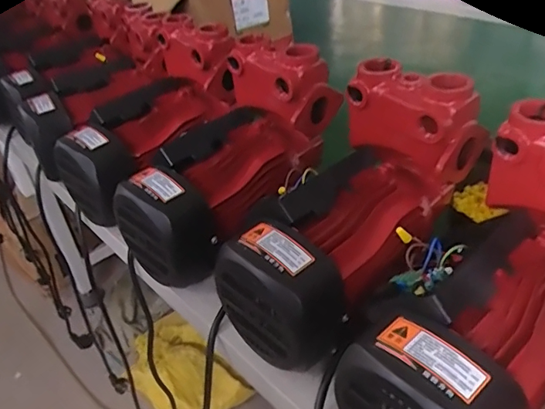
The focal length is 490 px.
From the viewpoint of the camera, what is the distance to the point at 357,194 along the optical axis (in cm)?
45.1

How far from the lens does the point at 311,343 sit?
40.6 cm

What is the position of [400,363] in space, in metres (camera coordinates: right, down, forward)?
(0.079, 0.099, 0.307)

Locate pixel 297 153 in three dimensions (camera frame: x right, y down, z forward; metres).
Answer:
(0.029, -0.058, 0.563)

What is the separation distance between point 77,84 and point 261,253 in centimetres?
49.0

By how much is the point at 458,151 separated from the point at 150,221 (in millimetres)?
291

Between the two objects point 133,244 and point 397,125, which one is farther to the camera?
point 133,244

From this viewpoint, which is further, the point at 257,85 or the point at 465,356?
the point at 257,85

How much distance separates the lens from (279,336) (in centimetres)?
40.7

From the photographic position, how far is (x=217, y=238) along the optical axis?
0.496 meters

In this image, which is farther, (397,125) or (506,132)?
(397,125)

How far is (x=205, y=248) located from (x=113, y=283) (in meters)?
1.250

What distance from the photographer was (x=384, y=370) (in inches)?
12.47

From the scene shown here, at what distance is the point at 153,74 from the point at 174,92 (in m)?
0.061

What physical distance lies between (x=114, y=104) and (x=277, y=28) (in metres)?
0.476

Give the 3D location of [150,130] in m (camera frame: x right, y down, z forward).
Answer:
(-0.147, -0.090, 0.599)

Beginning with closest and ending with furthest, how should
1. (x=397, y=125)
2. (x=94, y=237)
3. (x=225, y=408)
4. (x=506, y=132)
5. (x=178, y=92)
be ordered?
(x=506, y=132) → (x=397, y=125) → (x=178, y=92) → (x=225, y=408) → (x=94, y=237)

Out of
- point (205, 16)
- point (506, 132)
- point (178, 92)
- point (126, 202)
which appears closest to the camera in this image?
point (506, 132)

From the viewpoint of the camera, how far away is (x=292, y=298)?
0.381 m

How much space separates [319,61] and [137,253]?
0.287 meters

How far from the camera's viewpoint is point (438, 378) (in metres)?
0.291

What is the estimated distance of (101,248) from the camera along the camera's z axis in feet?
4.894

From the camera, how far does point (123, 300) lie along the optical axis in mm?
1425
